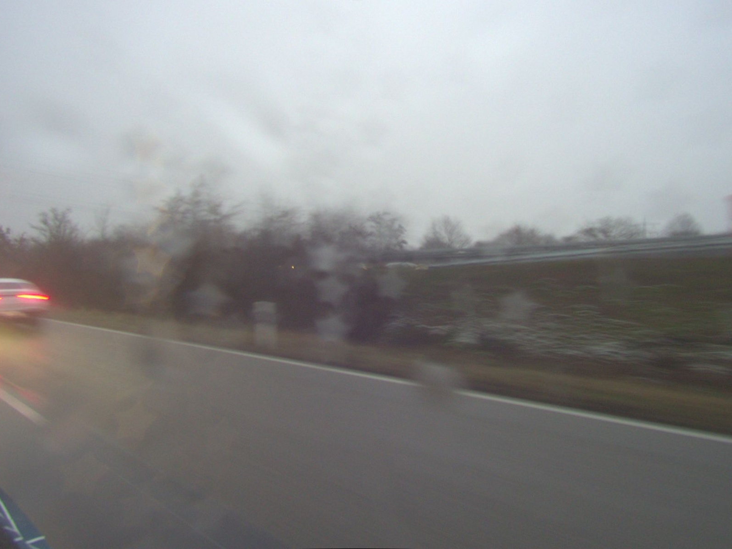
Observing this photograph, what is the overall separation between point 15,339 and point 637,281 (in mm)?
18042

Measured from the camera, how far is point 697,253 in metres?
15.1

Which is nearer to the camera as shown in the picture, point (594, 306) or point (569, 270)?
point (594, 306)

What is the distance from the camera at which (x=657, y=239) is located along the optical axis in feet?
56.9

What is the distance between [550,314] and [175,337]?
11.9m

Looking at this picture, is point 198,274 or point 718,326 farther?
point 198,274

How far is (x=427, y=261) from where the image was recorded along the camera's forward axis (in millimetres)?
24286

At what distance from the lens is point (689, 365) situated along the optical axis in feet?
35.5

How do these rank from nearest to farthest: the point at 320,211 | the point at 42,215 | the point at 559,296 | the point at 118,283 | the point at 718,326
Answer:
1. the point at 718,326
2. the point at 559,296
3. the point at 320,211
4. the point at 118,283
5. the point at 42,215

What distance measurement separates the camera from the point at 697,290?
1350 cm

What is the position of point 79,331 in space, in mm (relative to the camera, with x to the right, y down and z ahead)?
(-9033, 1729, 14305)

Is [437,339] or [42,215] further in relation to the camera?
[42,215]

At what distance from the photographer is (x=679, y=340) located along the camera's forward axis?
40.4 feet

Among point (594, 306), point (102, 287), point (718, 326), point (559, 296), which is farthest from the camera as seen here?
point (102, 287)

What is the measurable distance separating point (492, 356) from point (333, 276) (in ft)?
20.7

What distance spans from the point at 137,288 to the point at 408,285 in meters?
13.5

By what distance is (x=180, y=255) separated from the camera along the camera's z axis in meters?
21.8

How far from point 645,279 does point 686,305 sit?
1746 millimetres

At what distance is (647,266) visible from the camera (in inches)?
599

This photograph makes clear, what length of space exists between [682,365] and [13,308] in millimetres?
15786

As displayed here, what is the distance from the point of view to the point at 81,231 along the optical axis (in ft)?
126

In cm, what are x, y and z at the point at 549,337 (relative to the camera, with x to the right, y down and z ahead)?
(590, 197, 1473)

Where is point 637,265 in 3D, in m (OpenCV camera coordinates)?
(9.22, -0.31, 15.61)
